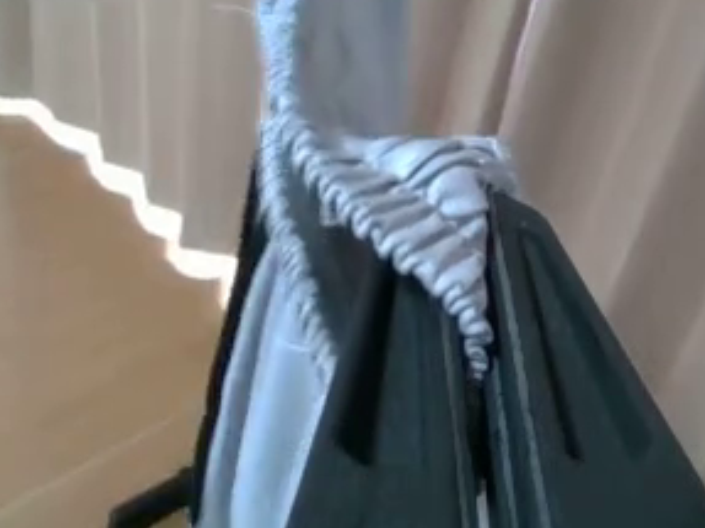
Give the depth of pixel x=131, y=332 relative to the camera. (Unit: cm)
Around 132.6 centimetres
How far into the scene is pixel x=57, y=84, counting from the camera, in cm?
Around 152.7 centimetres
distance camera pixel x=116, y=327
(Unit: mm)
Around 1333 millimetres
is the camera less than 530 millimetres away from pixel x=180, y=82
Nope
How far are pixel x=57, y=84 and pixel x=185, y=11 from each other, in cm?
Around 48.1 centimetres
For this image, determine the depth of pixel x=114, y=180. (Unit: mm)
Around 1537 millimetres
